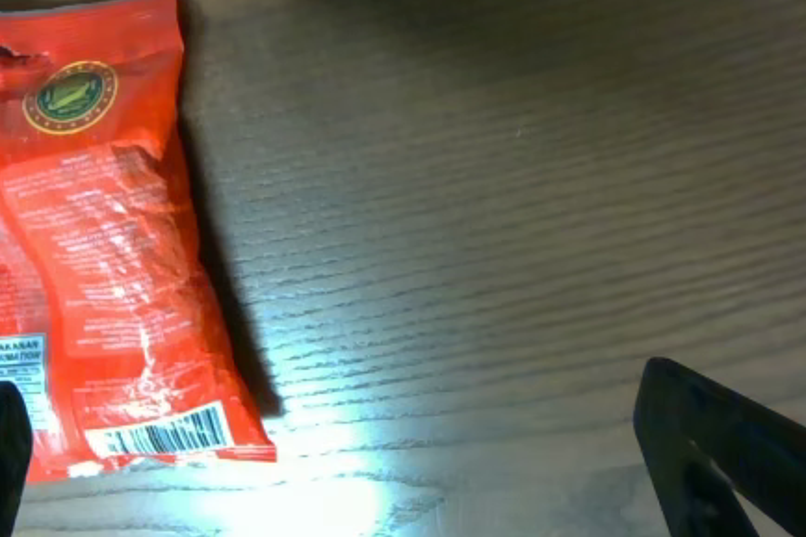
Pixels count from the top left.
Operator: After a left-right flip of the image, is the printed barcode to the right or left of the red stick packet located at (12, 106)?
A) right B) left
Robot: B
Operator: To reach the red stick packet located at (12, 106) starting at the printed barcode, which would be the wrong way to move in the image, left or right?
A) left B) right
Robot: B
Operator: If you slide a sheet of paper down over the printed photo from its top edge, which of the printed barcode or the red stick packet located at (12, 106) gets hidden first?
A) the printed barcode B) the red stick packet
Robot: B
